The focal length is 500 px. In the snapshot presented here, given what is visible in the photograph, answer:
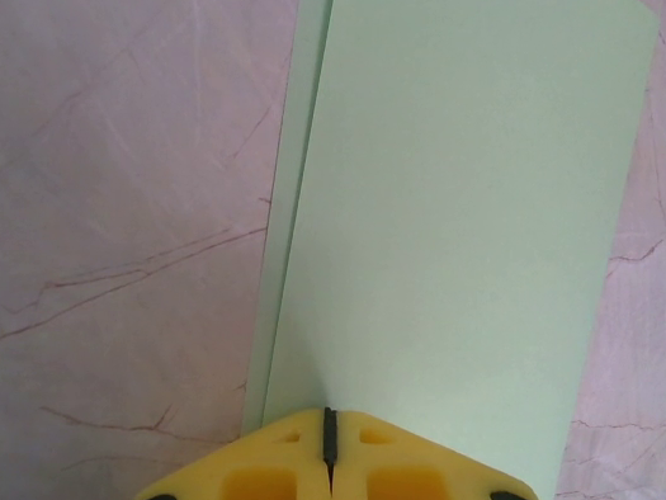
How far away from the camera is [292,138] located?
0.08 metres

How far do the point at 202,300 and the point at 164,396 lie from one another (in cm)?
1.6

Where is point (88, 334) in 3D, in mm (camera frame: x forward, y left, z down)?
(68, 34, 12)

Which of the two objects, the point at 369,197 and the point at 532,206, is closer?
the point at 369,197

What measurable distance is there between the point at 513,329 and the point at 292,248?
6.7cm

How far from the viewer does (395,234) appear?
0.10 m

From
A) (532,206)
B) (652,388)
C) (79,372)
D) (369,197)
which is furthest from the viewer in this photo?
(652,388)

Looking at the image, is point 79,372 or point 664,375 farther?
point 664,375

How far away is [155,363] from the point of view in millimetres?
74

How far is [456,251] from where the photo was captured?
0.345 ft

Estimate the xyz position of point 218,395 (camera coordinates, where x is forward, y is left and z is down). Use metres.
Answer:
(0.081, 0.019, 0.024)

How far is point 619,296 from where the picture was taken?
0.15m

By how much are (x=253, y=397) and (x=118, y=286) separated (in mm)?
30

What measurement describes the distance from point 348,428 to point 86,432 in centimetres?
3.9

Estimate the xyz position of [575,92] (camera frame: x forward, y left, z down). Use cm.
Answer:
(11.7, -5.7, -3.7)

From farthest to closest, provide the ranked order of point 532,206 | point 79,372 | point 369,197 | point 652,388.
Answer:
point 652,388
point 532,206
point 369,197
point 79,372

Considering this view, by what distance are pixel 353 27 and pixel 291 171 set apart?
2.6 centimetres

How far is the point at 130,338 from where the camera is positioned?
0.233 feet

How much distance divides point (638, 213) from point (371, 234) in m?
0.10

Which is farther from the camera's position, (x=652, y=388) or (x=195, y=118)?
(x=652, y=388)

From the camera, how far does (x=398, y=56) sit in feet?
0.28

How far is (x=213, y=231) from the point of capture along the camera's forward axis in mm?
75

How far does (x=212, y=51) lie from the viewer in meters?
0.07
